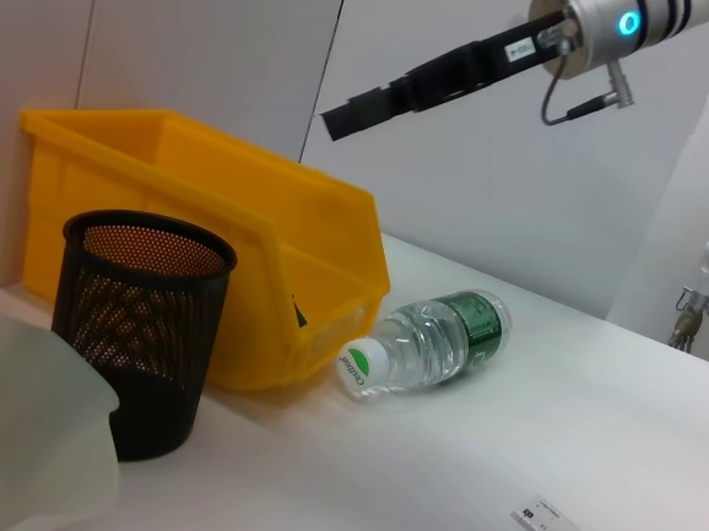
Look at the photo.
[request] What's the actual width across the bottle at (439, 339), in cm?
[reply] approx. 5.9 cm
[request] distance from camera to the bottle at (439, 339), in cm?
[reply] approx. 52.0 cm
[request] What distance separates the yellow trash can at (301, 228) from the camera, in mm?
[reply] approx. 551 mm
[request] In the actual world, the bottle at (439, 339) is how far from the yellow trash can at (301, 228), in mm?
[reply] approx. 131 mm
